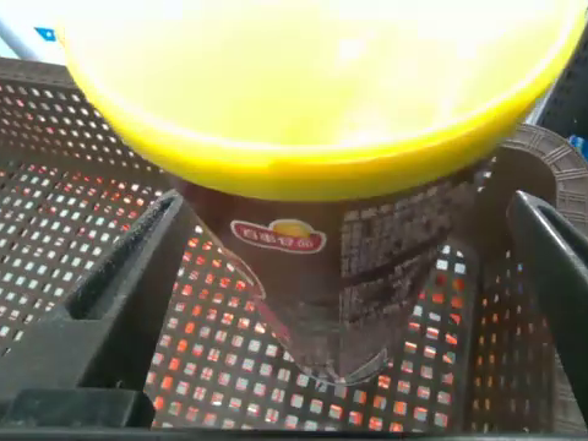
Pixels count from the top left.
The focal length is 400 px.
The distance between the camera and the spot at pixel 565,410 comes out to 13.3 cm.
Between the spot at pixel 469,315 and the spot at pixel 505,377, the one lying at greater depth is the spot at pixel 469,315.
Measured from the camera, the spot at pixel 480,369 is 20.6 cm away.
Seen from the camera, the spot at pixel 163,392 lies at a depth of 24.2 cm.
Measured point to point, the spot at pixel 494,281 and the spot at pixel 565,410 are 9.6 cm apart.
